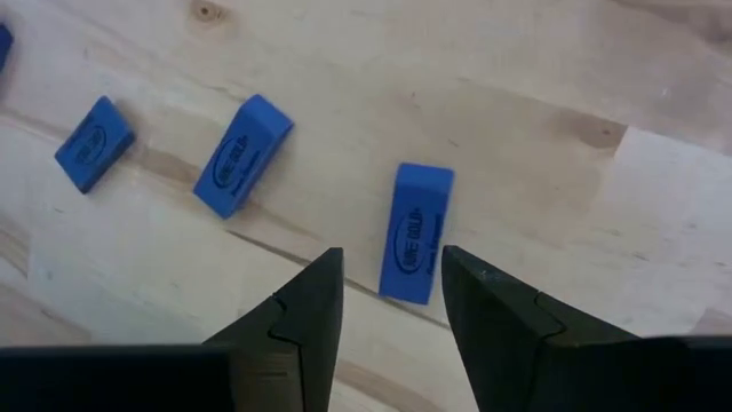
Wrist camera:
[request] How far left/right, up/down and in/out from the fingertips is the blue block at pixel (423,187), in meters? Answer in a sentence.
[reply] That's 0.010 m to the right, 0.016 m up and 0.026 m forward.
